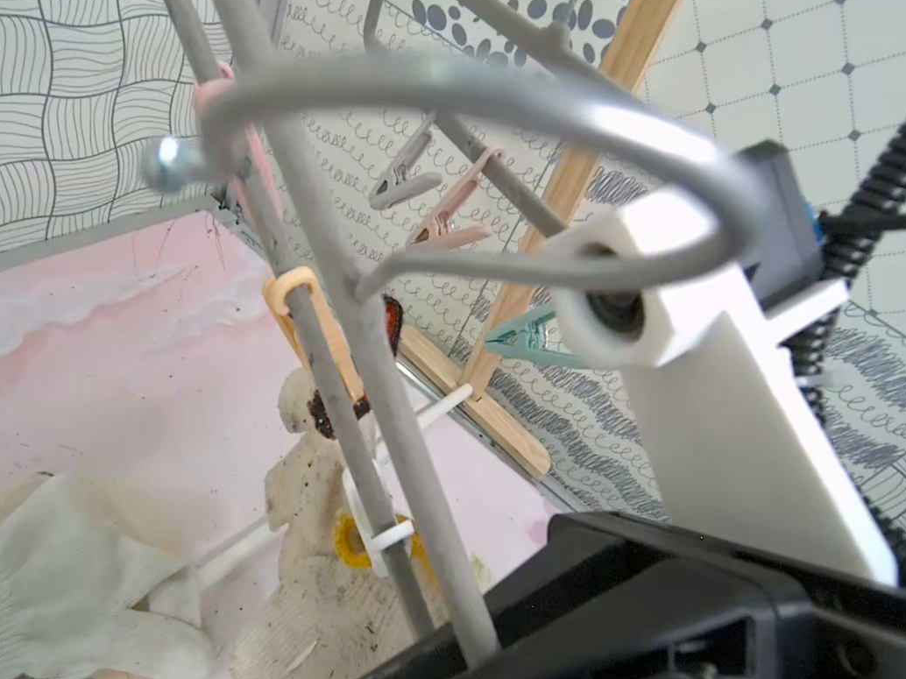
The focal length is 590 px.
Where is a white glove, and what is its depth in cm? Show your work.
Location: (34, 610)
Edge pixels: (31, 494), (56, 677)
Span in the image = √((56 − 31)² + (677 − 494)²) = 185 px
Real span ≈ 10.0 cm
Distance = focal length × real span ÷ span in the image = 590 × 10.0 ÷ 185 = 31.9 cm
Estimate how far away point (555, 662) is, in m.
0.103
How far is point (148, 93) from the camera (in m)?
0.573
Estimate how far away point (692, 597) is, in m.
0.108
